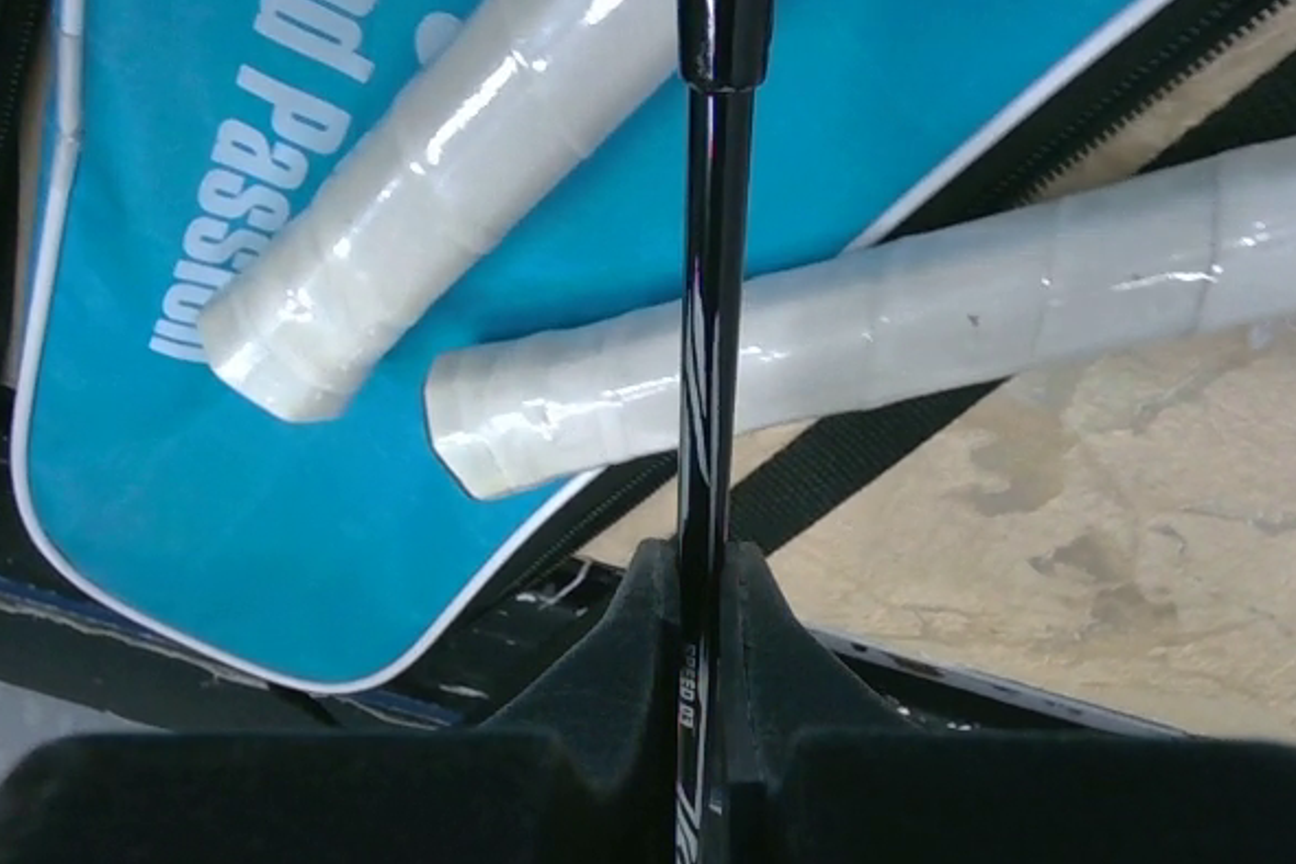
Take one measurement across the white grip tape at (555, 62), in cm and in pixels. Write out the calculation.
True size ≈ 2.5 cm
Opposite edges: (396, 99), (518, 219)
Size in pixels = √((518 − 396)² + (219 − 99)²) = 171 px
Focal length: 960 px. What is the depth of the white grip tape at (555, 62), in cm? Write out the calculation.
Depth = focal length × true size ÷ size in pixels = 960 × 2.5 ÷ 171 = 14.0 cm
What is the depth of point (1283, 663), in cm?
22.9
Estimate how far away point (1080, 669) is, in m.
0.24
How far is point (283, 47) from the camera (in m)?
0.15
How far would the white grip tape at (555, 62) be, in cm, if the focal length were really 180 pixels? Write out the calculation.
Depth = focal length × true size ÷ size in pixels = 180 × 2.5 ÷ 171 = 2.6 cm
